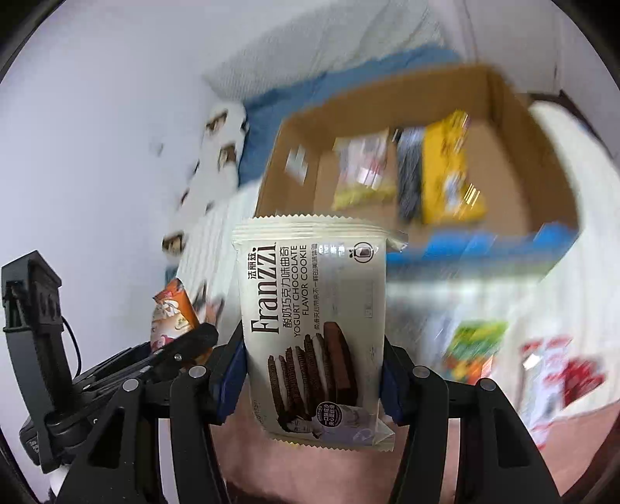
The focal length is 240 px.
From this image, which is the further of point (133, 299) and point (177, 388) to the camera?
point (133, 299)

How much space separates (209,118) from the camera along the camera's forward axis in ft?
4.09

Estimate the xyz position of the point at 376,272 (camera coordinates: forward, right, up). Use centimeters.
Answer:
(8.4, 2.5, -0.5)

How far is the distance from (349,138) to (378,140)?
5.3 centimetres

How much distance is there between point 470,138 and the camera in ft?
0.86

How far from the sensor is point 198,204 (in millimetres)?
1030

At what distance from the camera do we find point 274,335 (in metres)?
0.09

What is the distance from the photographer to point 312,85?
1176 millimetres

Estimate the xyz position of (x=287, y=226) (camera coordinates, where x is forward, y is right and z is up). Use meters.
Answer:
(0.091, -0.008, 0.012)

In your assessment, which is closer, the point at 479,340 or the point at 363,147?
the point at 479,340

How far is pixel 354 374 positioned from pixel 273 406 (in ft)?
0.14

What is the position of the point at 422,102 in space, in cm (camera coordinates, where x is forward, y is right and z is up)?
(26.3, 16.7, 22.5)

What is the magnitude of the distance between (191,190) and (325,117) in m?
1.00

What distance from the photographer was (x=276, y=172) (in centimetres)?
38.2

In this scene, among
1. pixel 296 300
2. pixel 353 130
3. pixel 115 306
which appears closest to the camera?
pixel 296 300

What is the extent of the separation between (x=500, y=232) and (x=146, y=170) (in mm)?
1354

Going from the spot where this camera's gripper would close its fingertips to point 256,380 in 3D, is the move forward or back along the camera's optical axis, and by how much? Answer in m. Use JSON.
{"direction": "back", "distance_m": 0.034}

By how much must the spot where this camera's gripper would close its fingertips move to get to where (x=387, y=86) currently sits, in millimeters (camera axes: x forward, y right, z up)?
(123, 108, 271)

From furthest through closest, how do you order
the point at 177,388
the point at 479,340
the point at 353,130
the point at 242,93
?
the point at 242,93
the point at 353,130
the point at 479,340
the point at 177,388

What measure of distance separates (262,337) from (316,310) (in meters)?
0.03

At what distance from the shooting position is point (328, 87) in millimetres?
1095

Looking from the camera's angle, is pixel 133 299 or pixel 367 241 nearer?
pixel 367 241

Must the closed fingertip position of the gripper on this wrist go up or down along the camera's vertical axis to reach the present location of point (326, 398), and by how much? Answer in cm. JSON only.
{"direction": "down", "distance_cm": 2.3}

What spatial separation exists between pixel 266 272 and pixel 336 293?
0.093 ft

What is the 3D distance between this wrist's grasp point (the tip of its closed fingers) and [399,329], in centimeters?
18.0

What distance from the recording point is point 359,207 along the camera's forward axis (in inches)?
13.63

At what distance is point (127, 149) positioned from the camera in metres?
0.85
